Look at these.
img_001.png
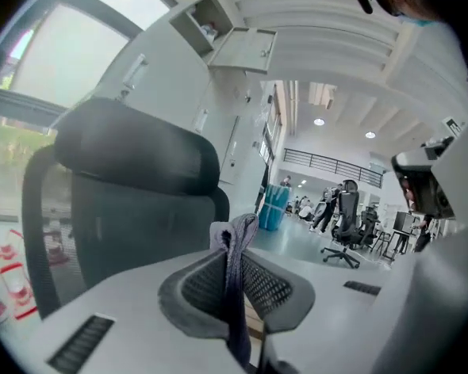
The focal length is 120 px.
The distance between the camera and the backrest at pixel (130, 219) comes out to 212 mm.
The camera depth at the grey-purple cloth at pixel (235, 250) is 94 mm.
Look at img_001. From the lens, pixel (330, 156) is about 5273 mm away.
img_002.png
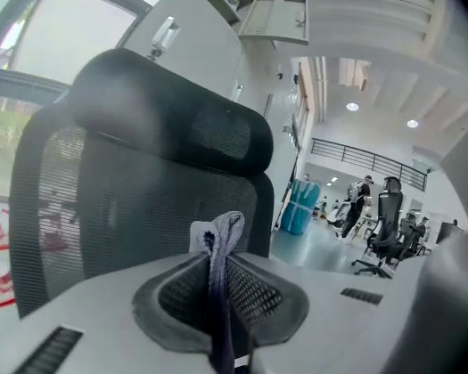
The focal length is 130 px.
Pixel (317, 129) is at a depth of 5764 mm.
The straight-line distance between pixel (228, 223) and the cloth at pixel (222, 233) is 9 mm.
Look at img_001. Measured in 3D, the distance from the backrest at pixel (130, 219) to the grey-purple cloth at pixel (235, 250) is 261 mm.
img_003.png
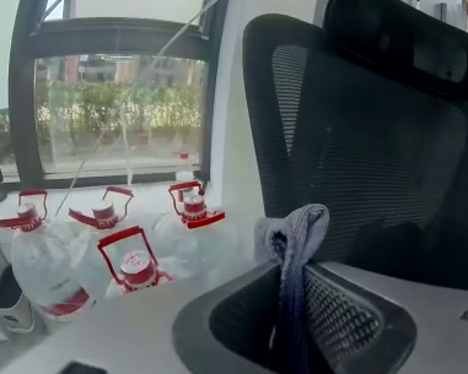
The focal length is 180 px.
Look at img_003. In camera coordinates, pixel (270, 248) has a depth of 106 mm.
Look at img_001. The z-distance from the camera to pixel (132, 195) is 222 mm.
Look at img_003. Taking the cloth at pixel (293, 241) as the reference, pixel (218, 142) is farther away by 730 mm.
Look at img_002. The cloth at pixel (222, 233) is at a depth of 101 mm.
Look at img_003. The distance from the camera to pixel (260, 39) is 188 mm.
